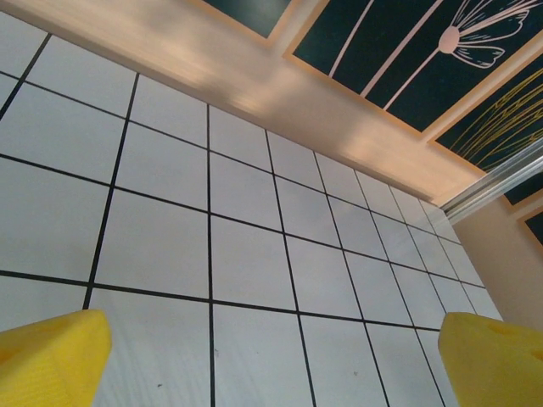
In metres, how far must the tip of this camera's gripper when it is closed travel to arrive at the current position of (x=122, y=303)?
0.205

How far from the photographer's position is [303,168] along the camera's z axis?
0.529 meters

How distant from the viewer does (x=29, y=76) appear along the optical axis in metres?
0.333

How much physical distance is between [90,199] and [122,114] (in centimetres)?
12.7

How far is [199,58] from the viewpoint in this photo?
0.461m

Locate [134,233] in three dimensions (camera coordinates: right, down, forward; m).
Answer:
(-0.121, 0.025, 0.299)

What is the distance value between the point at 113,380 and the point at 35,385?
0.188 metres

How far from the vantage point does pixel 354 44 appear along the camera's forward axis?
476 millimetres

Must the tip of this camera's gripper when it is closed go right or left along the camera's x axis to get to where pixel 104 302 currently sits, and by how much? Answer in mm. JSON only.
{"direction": "left", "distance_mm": 126}

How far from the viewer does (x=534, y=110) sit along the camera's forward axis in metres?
0.624

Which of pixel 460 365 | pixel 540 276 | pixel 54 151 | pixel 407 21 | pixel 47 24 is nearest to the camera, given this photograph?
pixel 460 365

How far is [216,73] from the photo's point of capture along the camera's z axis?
480mm

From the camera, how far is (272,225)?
0.410 metres

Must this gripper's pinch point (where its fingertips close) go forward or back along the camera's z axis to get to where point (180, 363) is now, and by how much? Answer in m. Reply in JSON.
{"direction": "forward", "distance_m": 0.162}

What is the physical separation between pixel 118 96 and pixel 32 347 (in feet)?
1.238

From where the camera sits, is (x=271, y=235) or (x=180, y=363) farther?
(x=271, y=235)

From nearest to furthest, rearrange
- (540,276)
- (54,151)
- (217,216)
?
1. (54,151)
2. (217,216)
3. (540,276)

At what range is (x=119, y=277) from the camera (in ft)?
0.879

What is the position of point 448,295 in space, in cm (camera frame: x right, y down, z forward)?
(29.7, 15.0, 55.4)

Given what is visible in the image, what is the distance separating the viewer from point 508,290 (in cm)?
69.1

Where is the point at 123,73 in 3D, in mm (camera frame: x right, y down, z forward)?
(-184, -166, 418)

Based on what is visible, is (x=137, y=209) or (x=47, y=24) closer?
(x=137, y=209)

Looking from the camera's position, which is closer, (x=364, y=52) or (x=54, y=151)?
(x=54, y=151)

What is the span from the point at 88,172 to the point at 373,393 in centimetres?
35.6

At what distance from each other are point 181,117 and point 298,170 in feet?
0.617

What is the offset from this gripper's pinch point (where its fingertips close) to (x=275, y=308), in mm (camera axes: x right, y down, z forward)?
(4, 69, 244)

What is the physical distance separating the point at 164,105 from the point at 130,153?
106 mm
